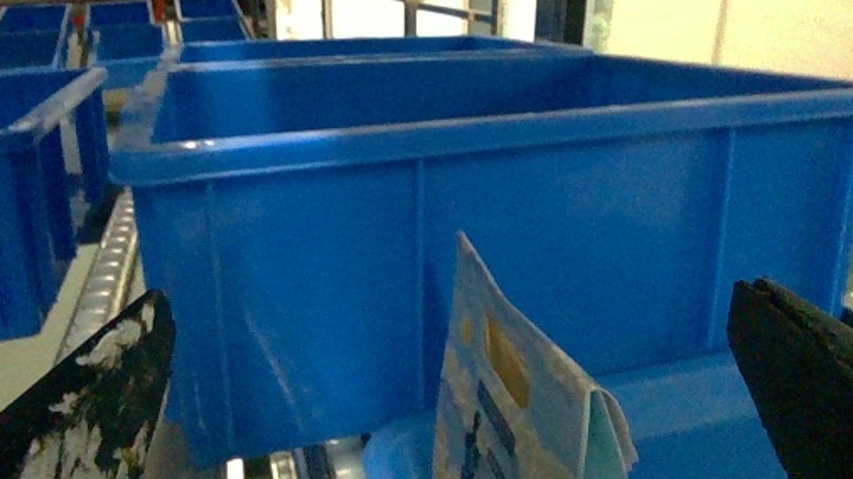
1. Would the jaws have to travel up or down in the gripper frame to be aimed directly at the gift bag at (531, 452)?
down
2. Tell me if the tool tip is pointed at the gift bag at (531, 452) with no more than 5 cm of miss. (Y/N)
N
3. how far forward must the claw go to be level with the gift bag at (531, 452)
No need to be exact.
2 in
